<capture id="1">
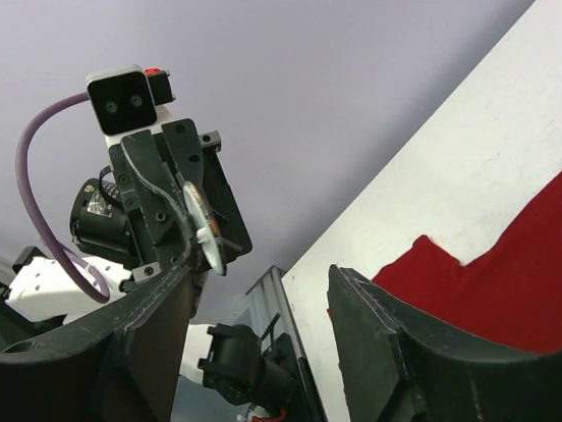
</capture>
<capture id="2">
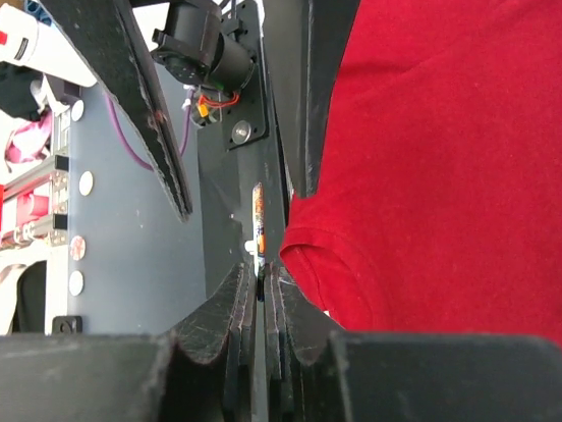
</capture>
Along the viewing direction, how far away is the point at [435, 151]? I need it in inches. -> around 14 inches
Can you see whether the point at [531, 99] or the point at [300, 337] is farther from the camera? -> the point at [531, 99]
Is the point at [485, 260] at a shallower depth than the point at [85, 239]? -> yes
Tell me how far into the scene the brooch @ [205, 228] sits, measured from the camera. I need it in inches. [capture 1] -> around 7 inches
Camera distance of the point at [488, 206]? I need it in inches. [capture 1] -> around 20 inches
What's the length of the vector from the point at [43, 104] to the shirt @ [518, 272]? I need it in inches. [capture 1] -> around 28 inches
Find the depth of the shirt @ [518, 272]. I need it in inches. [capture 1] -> around 17 inches
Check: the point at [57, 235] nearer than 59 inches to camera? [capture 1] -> yes
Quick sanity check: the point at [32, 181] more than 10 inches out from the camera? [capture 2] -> yes
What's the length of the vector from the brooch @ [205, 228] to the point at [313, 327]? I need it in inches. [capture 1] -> around 19 inches
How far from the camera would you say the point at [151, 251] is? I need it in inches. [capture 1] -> around 10 inches
